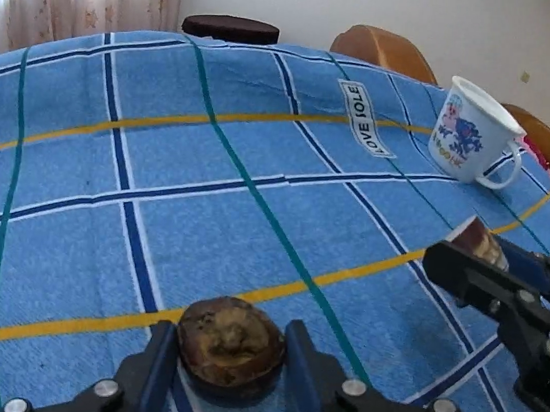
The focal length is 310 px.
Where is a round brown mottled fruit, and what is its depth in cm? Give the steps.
Pixel: (232, 348)
Opposite edges: (180, 349), (284, 349)
Size in the image = 284 - 180 = 104 px
Physical size ≈ 3.7 cm
Depth = focal length · physical size / size in the image = 310 · 3.7 / 104 = 11.0 cm
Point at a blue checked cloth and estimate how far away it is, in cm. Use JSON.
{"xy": [67, 201], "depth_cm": 16.4}
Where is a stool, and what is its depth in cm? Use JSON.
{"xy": [232, 28], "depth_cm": 147.8}
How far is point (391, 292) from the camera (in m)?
0.15
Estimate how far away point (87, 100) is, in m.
0.21
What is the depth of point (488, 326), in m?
0.14
